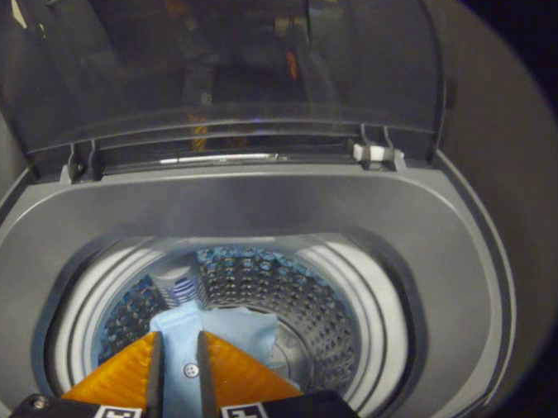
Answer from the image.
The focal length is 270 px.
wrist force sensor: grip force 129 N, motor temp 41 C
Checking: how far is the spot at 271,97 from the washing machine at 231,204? 3.5 inches
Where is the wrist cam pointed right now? into an open top-load washer
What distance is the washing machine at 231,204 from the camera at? 7.3 inches
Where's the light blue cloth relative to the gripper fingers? The light blue cloth is between and just beyond the orange gripper fingers.
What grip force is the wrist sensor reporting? The grip force reads 129 N.
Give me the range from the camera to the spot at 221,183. 6.8 inches
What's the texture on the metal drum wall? rows of small holes or dimples
